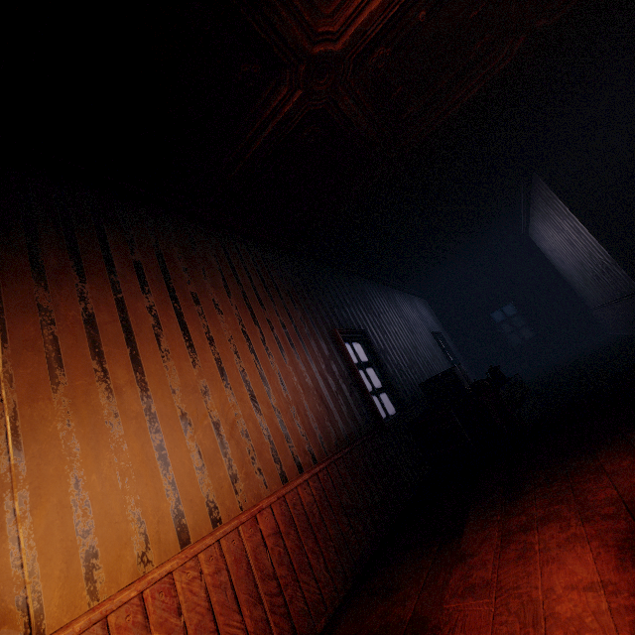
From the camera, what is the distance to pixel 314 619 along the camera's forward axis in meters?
2.06

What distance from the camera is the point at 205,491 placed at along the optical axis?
203cm

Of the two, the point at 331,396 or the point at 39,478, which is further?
the point at 331,396

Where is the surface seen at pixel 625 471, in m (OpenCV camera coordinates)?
(2.08, 1.04, 2.14)

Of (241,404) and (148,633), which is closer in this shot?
(148,633)

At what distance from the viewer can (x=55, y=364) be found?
70.4 inches

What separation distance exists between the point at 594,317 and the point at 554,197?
5364 mm

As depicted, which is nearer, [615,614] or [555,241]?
[615,614]

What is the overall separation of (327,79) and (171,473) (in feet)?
11.7

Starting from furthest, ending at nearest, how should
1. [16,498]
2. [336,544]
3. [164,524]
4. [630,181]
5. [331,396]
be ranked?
[630,181] → [331,396] → [336,544] → [164,524] → [16,498]

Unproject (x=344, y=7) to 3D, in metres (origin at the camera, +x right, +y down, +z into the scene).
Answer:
(0.22, -2.52, 2.58)

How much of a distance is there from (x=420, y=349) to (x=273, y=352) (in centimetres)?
528

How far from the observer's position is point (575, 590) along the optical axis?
1.43m

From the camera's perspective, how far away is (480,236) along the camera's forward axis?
9078 millimetres

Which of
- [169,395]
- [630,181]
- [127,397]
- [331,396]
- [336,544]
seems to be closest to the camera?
[127,397]

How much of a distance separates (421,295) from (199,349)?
1002 cm

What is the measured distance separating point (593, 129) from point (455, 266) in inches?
204

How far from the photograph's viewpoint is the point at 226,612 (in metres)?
1.72

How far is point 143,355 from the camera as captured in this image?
2.22 metres

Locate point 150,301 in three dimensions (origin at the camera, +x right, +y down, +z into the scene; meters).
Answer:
(-1.32, -0.13, 2.51)

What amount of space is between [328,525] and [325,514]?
0.08 meters

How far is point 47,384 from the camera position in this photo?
1.71 m

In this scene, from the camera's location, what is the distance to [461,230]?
8.04 meters
